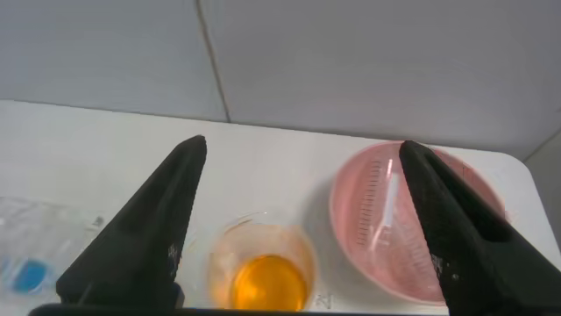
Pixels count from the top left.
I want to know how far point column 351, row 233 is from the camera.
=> Roughly 29.0 centimeters.
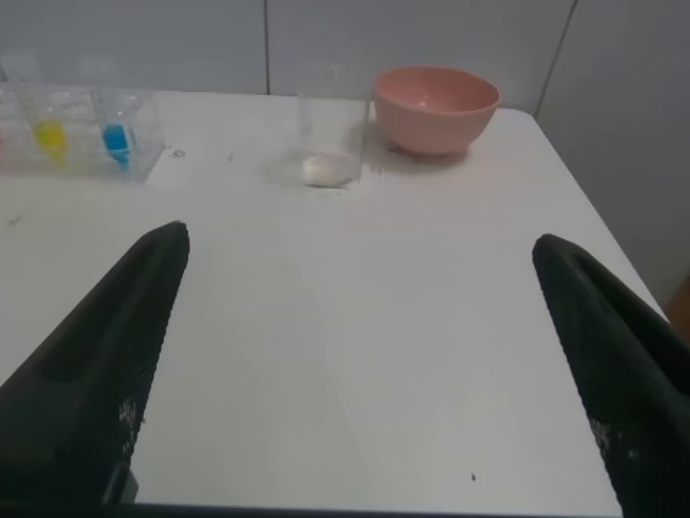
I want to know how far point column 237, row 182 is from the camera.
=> Roughly 50.6 centimeters.
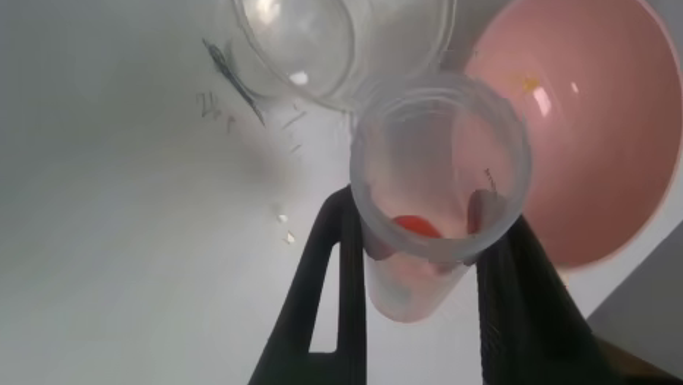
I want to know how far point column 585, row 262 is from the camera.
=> Roughly 24.6 centimeters.
